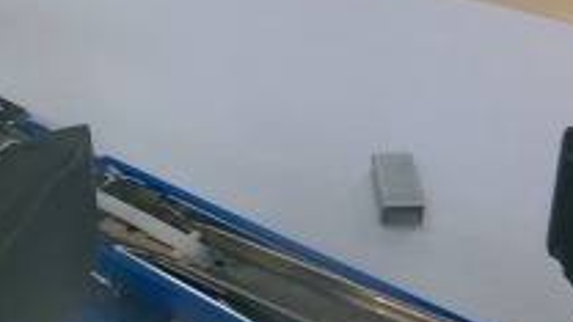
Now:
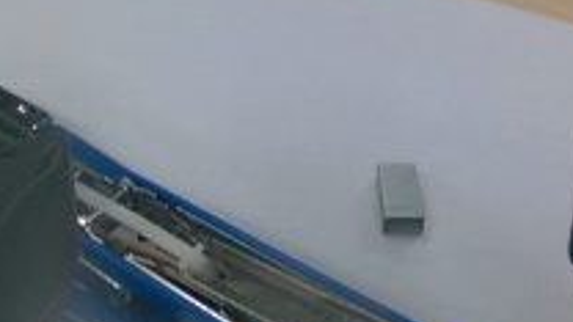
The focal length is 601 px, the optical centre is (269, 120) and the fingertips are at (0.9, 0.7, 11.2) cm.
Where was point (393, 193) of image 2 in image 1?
[390, 183]
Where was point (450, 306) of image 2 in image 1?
[455, 296]
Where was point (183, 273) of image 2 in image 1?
[178, 262]
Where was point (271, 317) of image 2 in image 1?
[277, 303]
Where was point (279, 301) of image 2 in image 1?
[284, 287]
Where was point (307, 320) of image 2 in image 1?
[314, 305]
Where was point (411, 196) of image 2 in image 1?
[409, 186]
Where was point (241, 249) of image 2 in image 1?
[240, 235]
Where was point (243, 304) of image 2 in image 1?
[246, 290]
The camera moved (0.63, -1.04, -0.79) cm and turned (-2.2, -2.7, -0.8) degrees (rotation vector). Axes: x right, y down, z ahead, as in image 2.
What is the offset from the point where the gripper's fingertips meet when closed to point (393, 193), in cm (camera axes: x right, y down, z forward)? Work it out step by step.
Match in image 1: (390, 183)
Lens distortion: small
Without the rotation = (390, 183) rotated by (2.2, 2.7, 0.8) degrees = (419, 162)
Parallax in y = 162 - 193 = -31 px
Pixels from centre = 162 - 120 = 42 px
Depth = (focal length * move down - pixels from centre * move ahead) / parallax = (601 * (-1.04) - 42 * (-0.79)) / (-31) = (-625.04 - (-33.18)) / (-31) = -591.86 / (-31) = 19.1 cm
Right of the camera = (x - centre x) * depth / focal length = (393 - 269) * 19.1 / 601 = 3.9 cm
Down from the camera = (y - centre y) * depth / focal length = (193 - 120) * 19.1 / 601 = 2.3 cm
Offset = (right, down, depth) - fingertips = (3.9, 2.3, 19.1) - (0.9, 0.7, 11.2) = (3.0, 1.6, 7.9) cm
Would the fingertips close on that exact spot? no
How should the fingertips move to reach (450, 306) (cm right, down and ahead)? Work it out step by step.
Match in image 1: (455, 296)
Lens distortion: small
Without the rotation = (455, 296) rotated by (2.2, 2.7, 0.8) degrees = (482, 277)
Parallax in x = 482 - 450 = 32 px
Pixels from centre = 482 - 269 = 213 px
Depth = (focal length * move right - pixels from centre * move ahead) / parallax = (601 * 0.63 - 213 * (-0.79)) / 32 = (378.63 - (-168.27)) / 32 = 546.9 / 32 = 17.1 cm
Right of the camera = (x - centre x) * depth / focal length = (450 - 269) * 17.1 / 601 = 5.1 cm
Down from the camera = (y - centre y) * depth / focal length = (306 - 120) * 17.1 / 601 = 5.3 cm
Offset = (right, down, depth) - fingertips = (5.1, 5.3, 17.1) - (0.9, 0.7, 11.2) = (4.2, 4.6, 5.9) cm
Would the fingertips close on that exact spot? no
